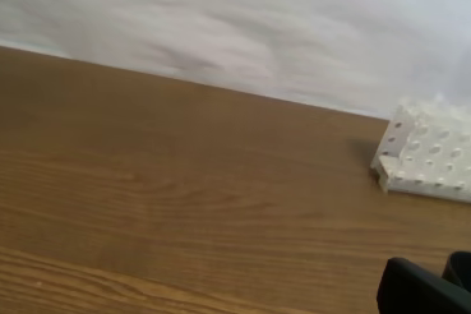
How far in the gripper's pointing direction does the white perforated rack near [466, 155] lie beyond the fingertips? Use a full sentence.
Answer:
Along the gripper's pointing direction, the white perforated rack near [466, 155] lies ahead of the fingertips by 308 millimeters.
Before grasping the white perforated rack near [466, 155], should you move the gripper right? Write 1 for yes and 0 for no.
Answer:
1
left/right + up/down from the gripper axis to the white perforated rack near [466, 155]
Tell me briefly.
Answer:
The gripper should go 293 millimeters right and 136 millimeters down.
